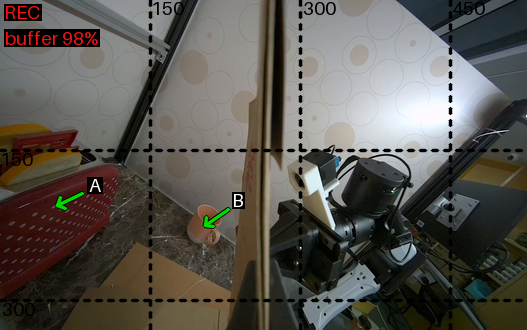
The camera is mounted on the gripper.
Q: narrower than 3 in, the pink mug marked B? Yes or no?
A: no
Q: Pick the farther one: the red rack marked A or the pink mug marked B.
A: pink mug
